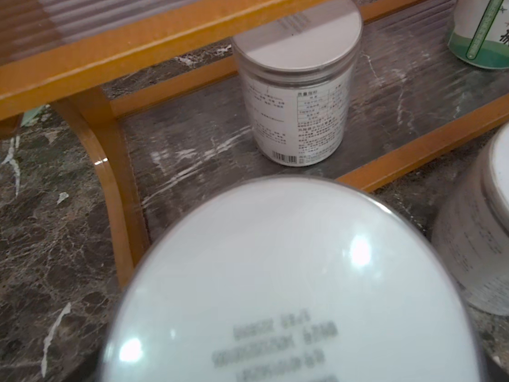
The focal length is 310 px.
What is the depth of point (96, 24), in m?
0.135
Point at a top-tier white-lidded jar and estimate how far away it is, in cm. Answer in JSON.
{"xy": [294, 319], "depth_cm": 7.0}
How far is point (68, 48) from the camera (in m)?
0.124
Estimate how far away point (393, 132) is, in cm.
28.8
